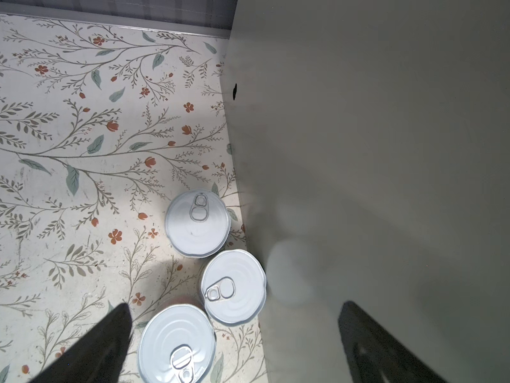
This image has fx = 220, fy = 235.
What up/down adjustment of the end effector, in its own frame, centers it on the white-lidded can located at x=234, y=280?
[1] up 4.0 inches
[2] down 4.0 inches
2
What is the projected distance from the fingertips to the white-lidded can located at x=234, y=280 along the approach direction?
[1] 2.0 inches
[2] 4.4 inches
2
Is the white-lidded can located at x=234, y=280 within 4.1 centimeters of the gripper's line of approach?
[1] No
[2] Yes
1
